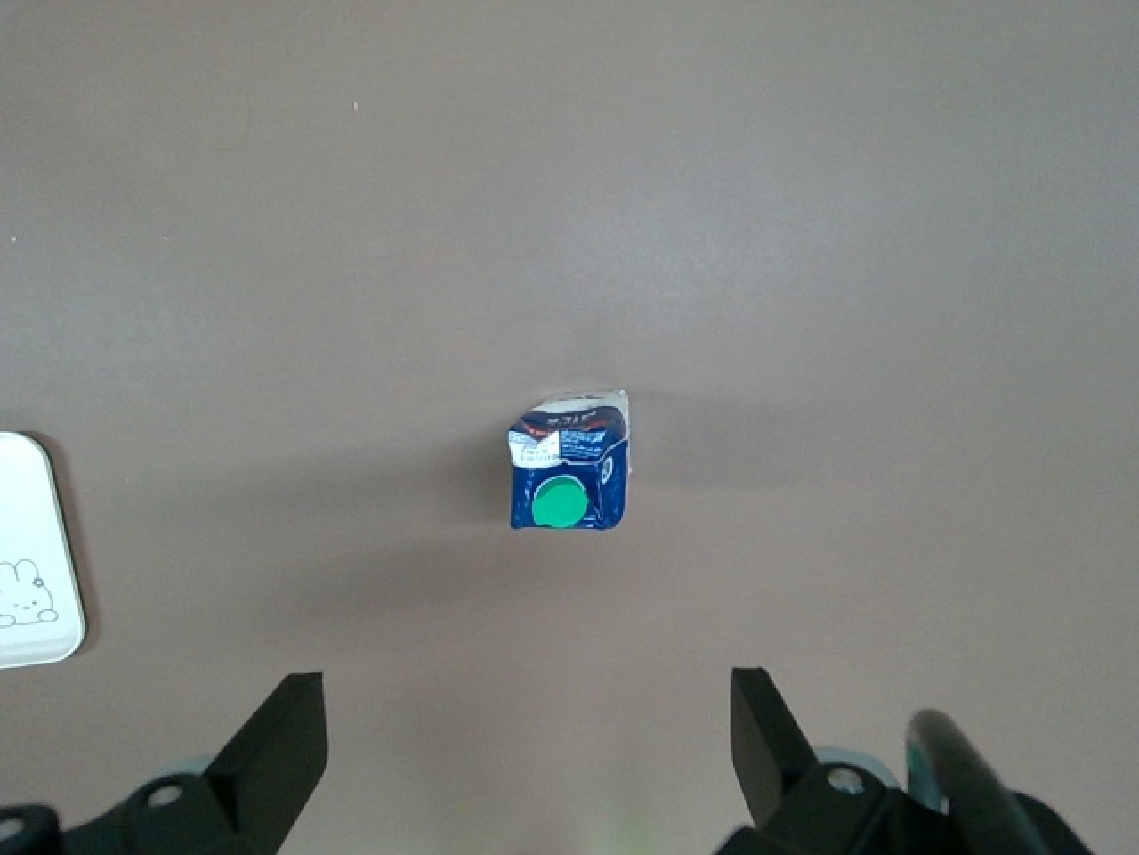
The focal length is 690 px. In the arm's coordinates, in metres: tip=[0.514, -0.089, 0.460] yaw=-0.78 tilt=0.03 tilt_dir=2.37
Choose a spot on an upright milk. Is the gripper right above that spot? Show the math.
Upright milk: at (565, 467)
Spot straight below the gripper: (564, 478)
Offset right in the image ≈ 0.000 m
Offset up in the image ≈ 0.007 m
Image right, in the arm's axes = (cos(yaw), sin(yaw)) = (cos(-0.78), sin(-0.78)) = (0.711, -0.703)
Image up, in the arm's axes = (-sin(yaw), cos(yaw)) = (0.703, 0.711)
Move = offset right × image right + offset up × image up = 0.000 × (0.711, -0.703) + 0.007 × (0.703, 0.711) = (0.005, 0.005) m
Target = tip + move = (0.514, -0.089) + (0.005, 0.005) = (0.519, -0.084) m
Distance to move = √(0.005² + 0.005²) = 0.007 m
Lined up (within 0.02 m)? 0.007 < 0.02, so yes
